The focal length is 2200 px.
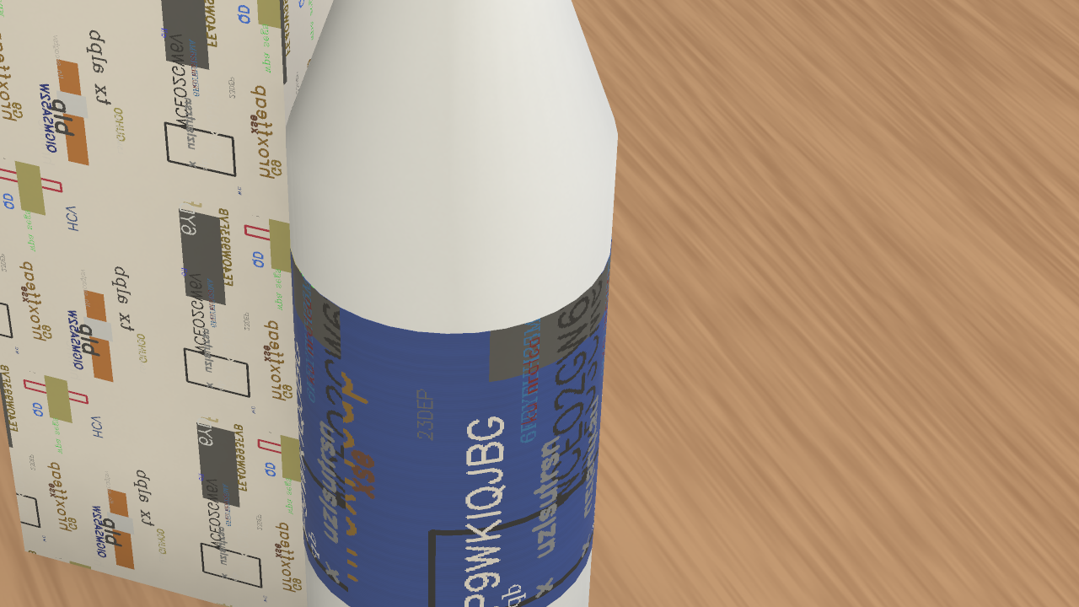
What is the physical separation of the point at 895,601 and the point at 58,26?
227 mm

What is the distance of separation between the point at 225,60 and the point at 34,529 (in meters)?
0.147

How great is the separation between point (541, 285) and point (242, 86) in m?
0.068

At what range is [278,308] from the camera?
17.06 inches

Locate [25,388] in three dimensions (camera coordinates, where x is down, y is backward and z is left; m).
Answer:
(0.018, -0.471, 0.110)

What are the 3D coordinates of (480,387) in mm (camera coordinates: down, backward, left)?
(15, -396, 11)

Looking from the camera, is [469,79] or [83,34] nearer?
[469,79]

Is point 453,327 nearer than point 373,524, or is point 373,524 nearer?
point 453,327

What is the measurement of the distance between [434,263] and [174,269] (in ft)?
0.261

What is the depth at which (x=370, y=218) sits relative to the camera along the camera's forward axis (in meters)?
0.376

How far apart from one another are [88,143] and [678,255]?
0.219 m

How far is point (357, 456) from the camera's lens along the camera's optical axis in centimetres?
41.2

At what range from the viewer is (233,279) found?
433 millimetres

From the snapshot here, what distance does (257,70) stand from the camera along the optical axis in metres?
0.401

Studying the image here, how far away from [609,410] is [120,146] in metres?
0.171

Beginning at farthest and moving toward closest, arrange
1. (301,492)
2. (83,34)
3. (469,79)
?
(301,492) → (83,34) → (469,79)

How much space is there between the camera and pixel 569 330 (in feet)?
1.311

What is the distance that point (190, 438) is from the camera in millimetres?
463

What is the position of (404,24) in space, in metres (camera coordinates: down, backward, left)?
(-0.046, -0.364, 0.022)

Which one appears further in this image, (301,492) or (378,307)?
(301,492)

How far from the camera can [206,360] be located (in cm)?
44.8

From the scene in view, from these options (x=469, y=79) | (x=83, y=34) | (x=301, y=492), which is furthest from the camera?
(x=301, y=492)

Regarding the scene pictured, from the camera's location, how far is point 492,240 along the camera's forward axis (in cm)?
37.7
